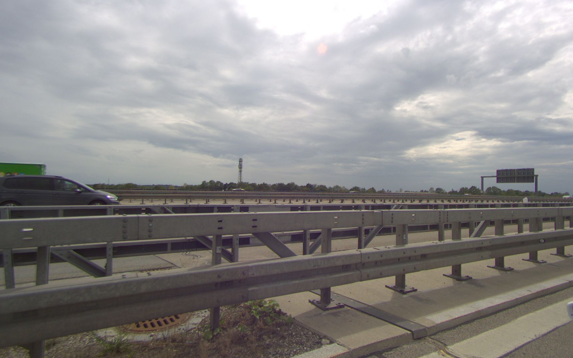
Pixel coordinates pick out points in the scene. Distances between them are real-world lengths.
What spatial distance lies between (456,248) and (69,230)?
30.9 feet

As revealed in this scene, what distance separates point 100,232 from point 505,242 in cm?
936

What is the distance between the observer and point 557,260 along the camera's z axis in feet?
19.9

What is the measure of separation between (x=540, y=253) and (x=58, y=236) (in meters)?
11.4

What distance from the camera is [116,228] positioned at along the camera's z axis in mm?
9264

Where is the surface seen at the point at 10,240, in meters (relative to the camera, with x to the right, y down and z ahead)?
(-6.56, 1.41, 7.25)

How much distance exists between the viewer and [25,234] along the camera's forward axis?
8.04 meters

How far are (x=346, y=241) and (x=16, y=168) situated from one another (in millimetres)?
39648

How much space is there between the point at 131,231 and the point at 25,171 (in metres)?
34.5

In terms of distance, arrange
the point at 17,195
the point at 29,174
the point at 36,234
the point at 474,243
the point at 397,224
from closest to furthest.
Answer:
the point at 397,224
the point at 474,243
the point at 36,234
the point at 17,195
the point at 29,174

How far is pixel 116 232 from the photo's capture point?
28.8ft

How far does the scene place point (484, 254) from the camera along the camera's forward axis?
4596 millimetres

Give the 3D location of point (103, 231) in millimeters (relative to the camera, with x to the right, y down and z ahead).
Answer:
(-5215, 1448, 8711)

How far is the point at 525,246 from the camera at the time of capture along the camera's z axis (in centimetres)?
531

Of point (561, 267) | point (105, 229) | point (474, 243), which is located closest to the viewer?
point (474, 243)

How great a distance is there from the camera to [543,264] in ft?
18.7

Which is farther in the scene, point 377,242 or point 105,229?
point 105,229

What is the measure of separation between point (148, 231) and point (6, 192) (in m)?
6.99

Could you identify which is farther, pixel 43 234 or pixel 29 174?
pixel 29 174

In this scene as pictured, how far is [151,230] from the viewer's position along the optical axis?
9.19 m

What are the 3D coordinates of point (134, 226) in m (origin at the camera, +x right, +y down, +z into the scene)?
(-4.82, 1.46, 9.69)

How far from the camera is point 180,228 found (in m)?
9.68

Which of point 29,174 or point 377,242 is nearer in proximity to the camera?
point 377,242
